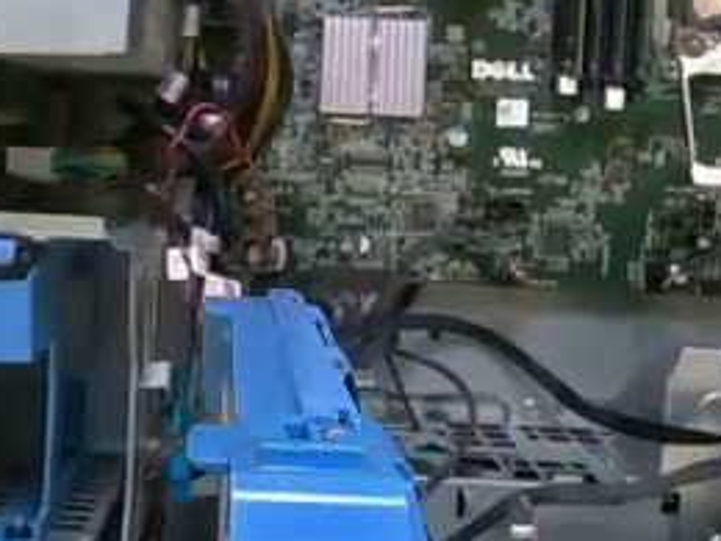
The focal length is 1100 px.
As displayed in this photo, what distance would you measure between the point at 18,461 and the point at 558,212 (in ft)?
0.84

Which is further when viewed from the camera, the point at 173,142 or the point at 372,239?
the point at 372,239

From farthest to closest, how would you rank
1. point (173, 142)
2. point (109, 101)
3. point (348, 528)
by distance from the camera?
1. point (109, 101)
2. point (173, 142)
3. point (348, 528)

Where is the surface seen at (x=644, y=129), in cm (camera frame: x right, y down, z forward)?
(12.2, -6.2, 49.4)

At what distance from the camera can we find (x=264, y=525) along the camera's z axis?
113 mm

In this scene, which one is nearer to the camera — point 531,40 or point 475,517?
point 475,517

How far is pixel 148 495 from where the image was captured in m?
0.38

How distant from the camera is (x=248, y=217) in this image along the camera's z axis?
0.48 m

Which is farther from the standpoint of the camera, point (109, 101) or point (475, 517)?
point (109, 101)

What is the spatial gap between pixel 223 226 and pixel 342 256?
0.07 metres

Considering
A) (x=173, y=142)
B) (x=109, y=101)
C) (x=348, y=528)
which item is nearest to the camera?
(x=348, y=528)

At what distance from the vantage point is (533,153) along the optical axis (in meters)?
0.49

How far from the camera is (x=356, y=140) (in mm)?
487

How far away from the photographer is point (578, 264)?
19.71 inches

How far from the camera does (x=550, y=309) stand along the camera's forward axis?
0.51 m

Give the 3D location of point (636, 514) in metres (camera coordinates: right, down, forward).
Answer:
(0.099, 0.088, 0.422)

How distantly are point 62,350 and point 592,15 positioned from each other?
26.5 cm

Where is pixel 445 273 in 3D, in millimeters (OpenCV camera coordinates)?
(36, 1, 497)

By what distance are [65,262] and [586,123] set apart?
24.0cm

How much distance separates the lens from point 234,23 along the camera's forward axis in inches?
17.92

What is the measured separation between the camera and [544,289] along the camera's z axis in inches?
20.02

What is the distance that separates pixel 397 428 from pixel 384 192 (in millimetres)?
103

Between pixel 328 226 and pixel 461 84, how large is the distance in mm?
85
